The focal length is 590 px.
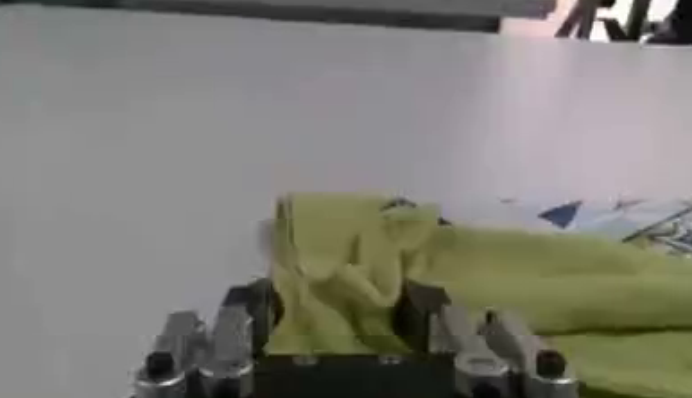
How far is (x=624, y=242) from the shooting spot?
0.850 ft

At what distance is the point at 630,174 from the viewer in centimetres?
35.1

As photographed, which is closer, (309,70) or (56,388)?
(56,388)

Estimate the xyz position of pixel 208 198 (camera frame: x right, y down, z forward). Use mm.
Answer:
(-68, -1, 288)

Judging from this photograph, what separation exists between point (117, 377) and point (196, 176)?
5.26 inches

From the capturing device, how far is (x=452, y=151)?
0.358 meters

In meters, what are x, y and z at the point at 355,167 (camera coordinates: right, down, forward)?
(0.005, -0.018, 0.329)

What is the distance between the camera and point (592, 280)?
231mm

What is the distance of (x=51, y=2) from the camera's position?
1021mm

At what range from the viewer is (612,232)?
0.947 ft

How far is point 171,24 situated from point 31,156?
0.271 m

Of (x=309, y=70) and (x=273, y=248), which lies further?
(x=309, y=70)

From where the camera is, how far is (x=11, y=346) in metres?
0.196

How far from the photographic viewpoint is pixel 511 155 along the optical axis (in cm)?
36.0

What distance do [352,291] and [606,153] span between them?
0.782 ft

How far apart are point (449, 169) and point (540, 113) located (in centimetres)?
12.2

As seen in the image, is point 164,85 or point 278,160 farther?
point 164,85

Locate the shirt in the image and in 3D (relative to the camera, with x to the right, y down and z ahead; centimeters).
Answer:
(658, 302), at (11.3, 3.7, 22.7)
